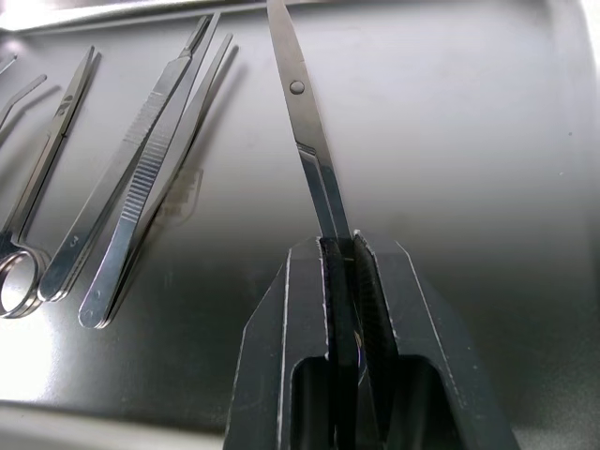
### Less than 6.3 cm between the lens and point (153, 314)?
no

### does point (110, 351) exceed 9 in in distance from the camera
no

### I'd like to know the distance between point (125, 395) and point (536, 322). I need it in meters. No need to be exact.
0.11 m

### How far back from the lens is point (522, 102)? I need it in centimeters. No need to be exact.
12 cm

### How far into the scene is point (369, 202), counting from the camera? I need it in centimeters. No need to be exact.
11 cm

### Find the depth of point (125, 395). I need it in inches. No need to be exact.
4 in

